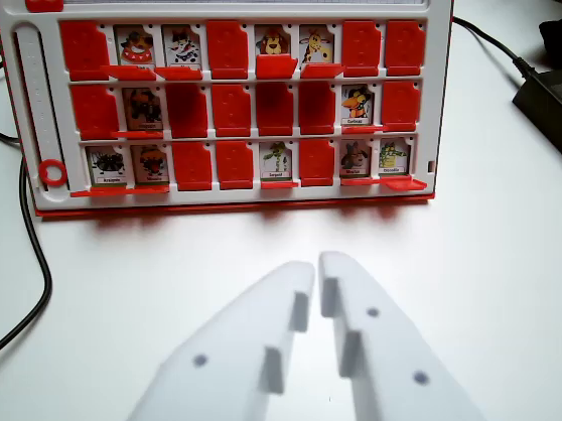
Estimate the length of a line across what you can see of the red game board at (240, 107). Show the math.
True size: about 30.5 cm
Endpoints: (15, 107), (441, 107)
Size in the image = 441 - 15 = 426 px
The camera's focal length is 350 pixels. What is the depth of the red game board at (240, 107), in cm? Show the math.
Depth = focal length * true size / size in the image = 350 * 30.5 / 426 = 25.1 cm
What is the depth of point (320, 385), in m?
0.213
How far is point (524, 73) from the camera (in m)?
0.349
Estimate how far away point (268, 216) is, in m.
0.278
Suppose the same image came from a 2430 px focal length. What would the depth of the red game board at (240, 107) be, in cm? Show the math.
Depth = focal length * true size / size in the image = 2430 * 30.5 / 426 = 174.0 cm
